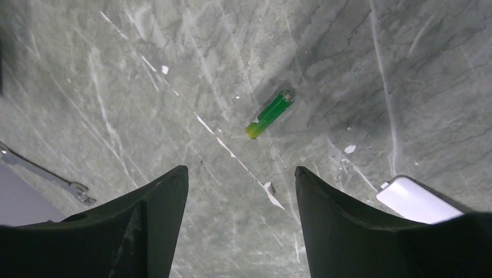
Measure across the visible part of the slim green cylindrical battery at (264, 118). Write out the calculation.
Physical size ≈ 4.3 cm
Edges: (248, 135), (292, 91)
Apparent size = √((292 − 248)² + (135 − 91)²) = 62 px
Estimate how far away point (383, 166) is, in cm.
15.9
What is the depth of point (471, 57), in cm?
11.1
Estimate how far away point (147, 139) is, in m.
0.247
